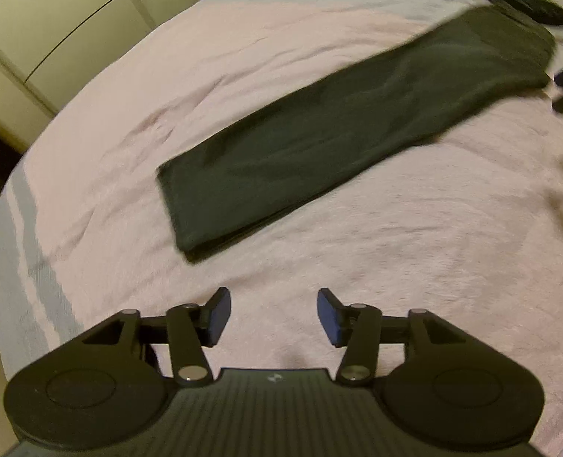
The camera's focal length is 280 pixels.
which nearer the spot at (197, 264) or the spot at (433, 220): the spot at (433, 220)
the pink bedspread at pixel (391, 268) distance to camera: 26.2 cm
camera-nearest of the spot at (110, 257) and the spot at (294, 375): the spot at (294, 375)
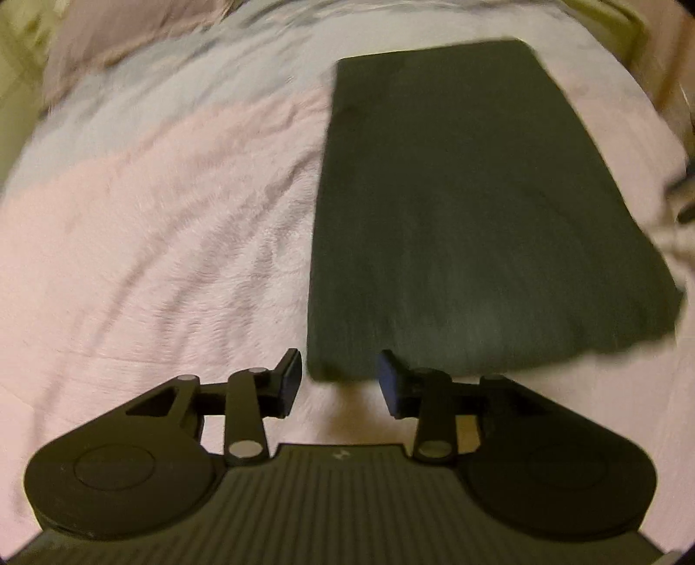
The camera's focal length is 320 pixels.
which nearer the spot at (609, 380) or the spot at (190, 410): the spot at (190, 410)
the spot at (398, 408) distance to camera: 10.1 cm
camera-nearest of the spot at (177, 400) and the dark green garment at pixel (469, 209): the spot at (177, 400)
